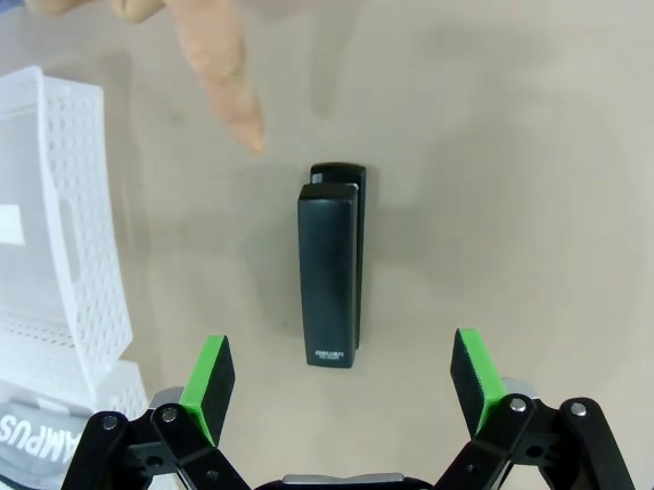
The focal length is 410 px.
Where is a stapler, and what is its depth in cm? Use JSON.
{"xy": [330, 274], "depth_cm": 21.0}
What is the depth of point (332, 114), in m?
0.237
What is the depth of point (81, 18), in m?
0.236
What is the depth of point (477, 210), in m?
0.241
